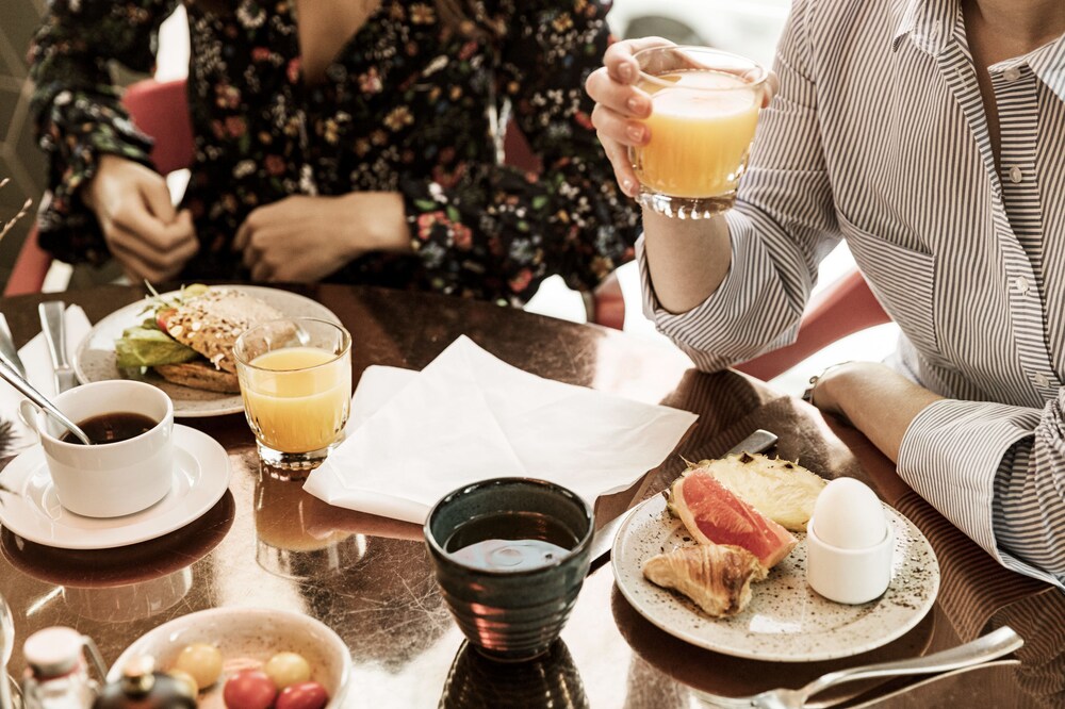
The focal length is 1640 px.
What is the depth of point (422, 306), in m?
1.40
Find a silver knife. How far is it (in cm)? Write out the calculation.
Pixel: (616, 524)
Opposite edges: (588, 569), (769, 432)
Span in pixels = √((769 − 588)² + (569 − 432)²) = 227 px
Actual span ≈ 14.7 cm
Depth = focal length × actual span ÷ span in pixels = 1640 × 14.7 ÷ 227 = 106.2 cm
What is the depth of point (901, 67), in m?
1.24
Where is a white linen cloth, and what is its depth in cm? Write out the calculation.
Pixel: (486, 434)
Opposite edges: (307, 479), (693, 422)
Span in pixels = √((693 − 307)² + (479 − 422)²) = 390 px
Actual span ≈ 27.9 cm
Depth = focal length × actual span ÷ span in pixels = 1640 × 27.9 ÷ 390 = 117.3 cm
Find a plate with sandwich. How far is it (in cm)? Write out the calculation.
Pixel: (186, 342)
Opposite edges: (76, 369), (327, 308)
Span in pixels = √((327 − 76)² + (369 − 308)²) = 258 px
Actual span ≈ 19.9 cm
Depth = focal length × actual span ÷ span in pixels = 1640 × 19.9 ÷ 258 = 126.5 cm
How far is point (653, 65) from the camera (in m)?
1.12
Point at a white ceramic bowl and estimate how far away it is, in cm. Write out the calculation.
Pixel: (246, 646)
Opposite edges: (133, 642), (350, 655)
Span in pixels = √((350 − 133)² + (655 − 642)²) = 217 px
Actual span ≈ 12.1 cm
Depth = focal length × actual span ÷ span in pixels = 1640 × 12.1 ÷ 217 = 91.4 cm
